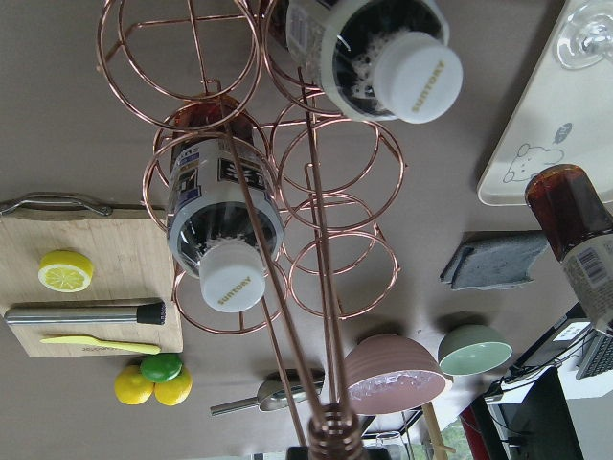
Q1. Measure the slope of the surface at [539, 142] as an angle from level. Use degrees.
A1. 1

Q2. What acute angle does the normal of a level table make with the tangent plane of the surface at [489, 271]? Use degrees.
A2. 87

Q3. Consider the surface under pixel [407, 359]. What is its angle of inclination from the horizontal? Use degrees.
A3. 71

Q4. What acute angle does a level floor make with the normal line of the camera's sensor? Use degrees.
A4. 41

